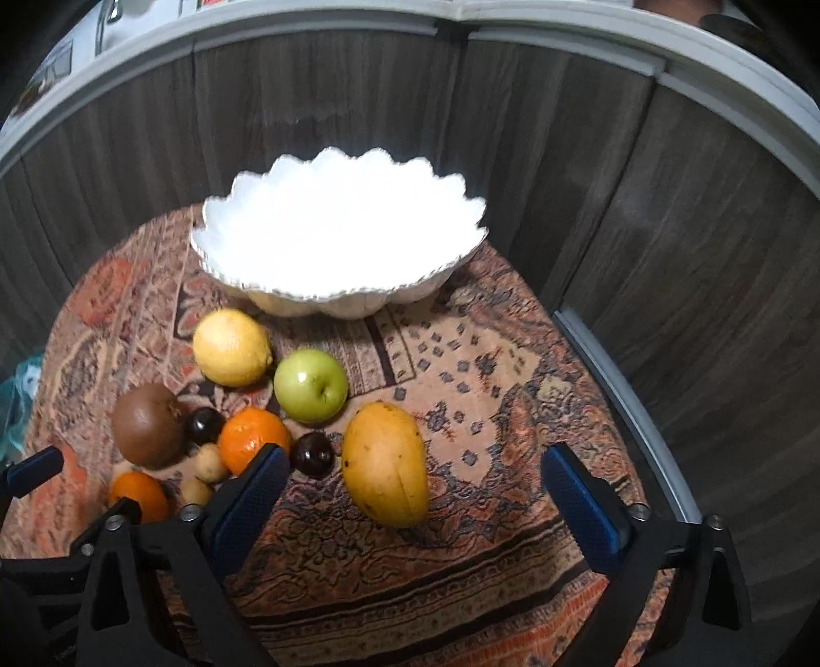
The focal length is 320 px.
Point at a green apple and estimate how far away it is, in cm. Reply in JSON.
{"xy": [308, 380], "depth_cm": 18.3}
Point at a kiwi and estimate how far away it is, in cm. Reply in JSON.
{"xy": [146, 425], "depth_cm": 14.5}
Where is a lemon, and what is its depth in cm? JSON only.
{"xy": [231, 350], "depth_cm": 18.6}
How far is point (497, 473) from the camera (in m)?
0.20
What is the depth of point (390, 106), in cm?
43.4
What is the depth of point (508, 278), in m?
0.32
